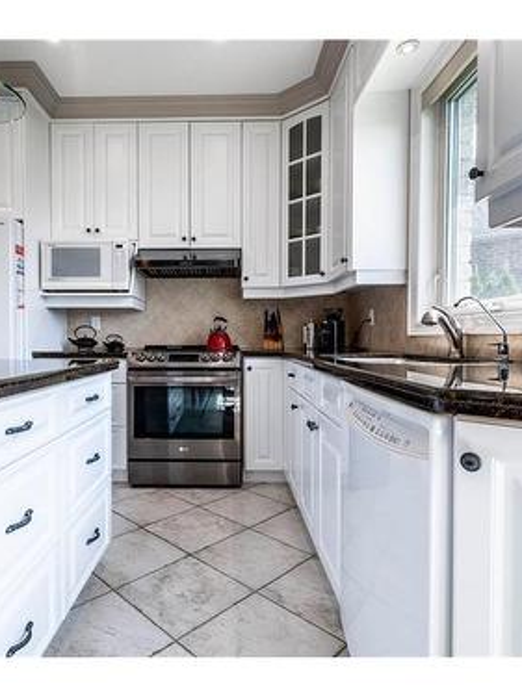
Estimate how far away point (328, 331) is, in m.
3.040
